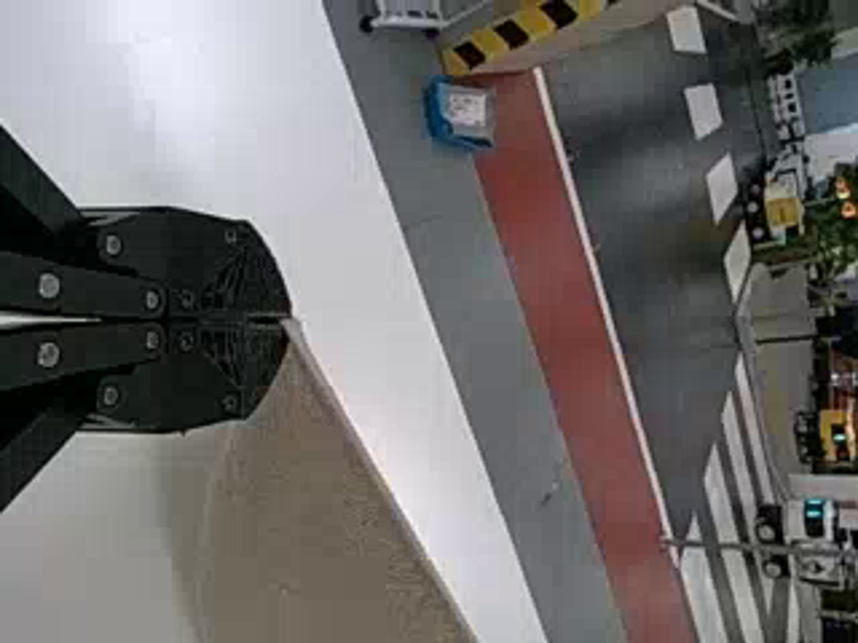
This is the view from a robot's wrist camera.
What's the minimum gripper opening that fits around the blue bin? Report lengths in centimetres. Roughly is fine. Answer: 25 centimetres
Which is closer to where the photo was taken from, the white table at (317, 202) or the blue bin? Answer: The white table
